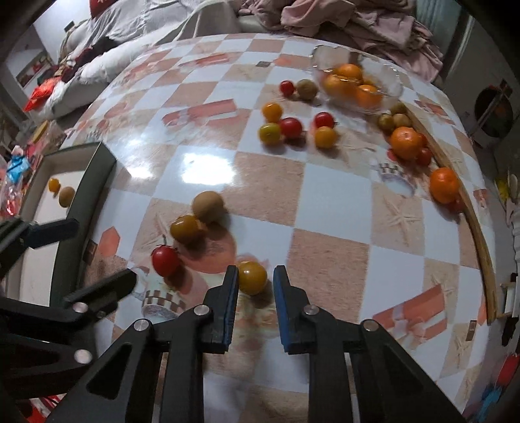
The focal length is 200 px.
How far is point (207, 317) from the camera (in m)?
0.071
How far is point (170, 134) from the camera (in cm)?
19.8
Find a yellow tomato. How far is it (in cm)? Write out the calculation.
Position in the image: (252, 277)
Edges: (250, 260), (255, 295)
Span in pixels = sqrt((255 - 250)^2 + (295 - 260)^2) = 35 px
Physical span: about 2.3 cm
Depth = focal length * physical span / span in pixels = 200 * 2.3 / 35 = 13.1 cm
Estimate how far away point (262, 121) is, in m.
0.193
